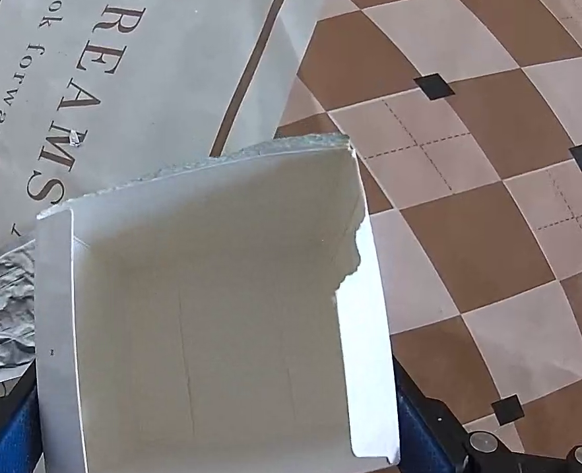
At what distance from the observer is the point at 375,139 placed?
0.177m

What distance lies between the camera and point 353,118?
0.179 m

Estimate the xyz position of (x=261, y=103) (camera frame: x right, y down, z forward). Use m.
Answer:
(-0.012, -0.062, 0.185)

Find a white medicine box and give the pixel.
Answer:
(219, 319)

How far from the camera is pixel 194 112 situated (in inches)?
7.42

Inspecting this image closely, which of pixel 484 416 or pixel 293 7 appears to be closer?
pixel 484 416

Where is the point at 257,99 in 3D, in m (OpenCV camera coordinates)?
(-0.014, -0.065, 0.185)

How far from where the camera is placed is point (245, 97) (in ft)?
0.610

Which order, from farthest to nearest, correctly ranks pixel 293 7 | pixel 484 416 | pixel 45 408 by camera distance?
pixel 293 7
pixel 484 416
pixel 45 408

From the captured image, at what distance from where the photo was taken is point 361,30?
18.2 cm

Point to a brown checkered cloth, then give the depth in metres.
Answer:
(516,128), 0.168 metres

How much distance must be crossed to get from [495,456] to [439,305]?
0.325 ft

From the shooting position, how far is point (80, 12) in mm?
206

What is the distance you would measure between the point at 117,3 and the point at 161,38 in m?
0.049

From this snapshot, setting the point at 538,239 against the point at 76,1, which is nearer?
the point at 538,239

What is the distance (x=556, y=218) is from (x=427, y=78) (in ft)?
0.293

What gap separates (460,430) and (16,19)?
0.339m

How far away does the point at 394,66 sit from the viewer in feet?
0.585

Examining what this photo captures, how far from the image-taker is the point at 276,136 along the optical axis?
18.2cm
